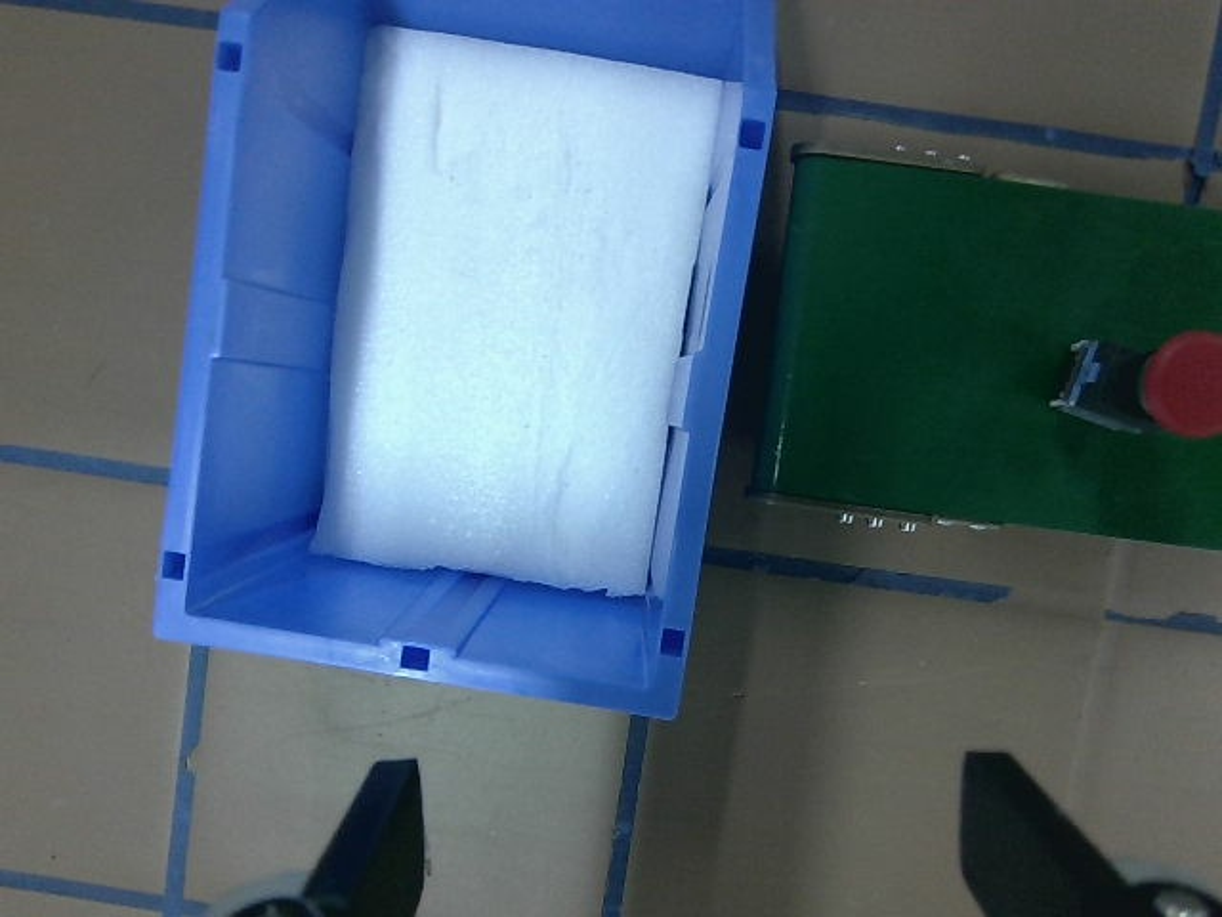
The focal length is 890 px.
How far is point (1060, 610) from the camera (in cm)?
46.8
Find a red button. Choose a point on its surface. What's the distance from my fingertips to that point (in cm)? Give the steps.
Where the fingertips would meet: at (685, 779), depth ≈ 16.0 cm
Red button: at (1180, 383), depth ≈ 31.8 cm
Forward = object depth - fingertip depth = 31.8 - 16.0 = 15.8 cm
Right of the fingertips ≈ 19.1 cm
Down from the fingertips ≈ -8.6 cm
Straight-line distance = sqrt(forward^2 + right^2 + down^2) = sqrt(15.8^2 + 19.1^2 + (-8.6)^2) = 26.2 cm
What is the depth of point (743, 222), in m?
0.320
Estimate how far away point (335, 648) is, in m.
0.335
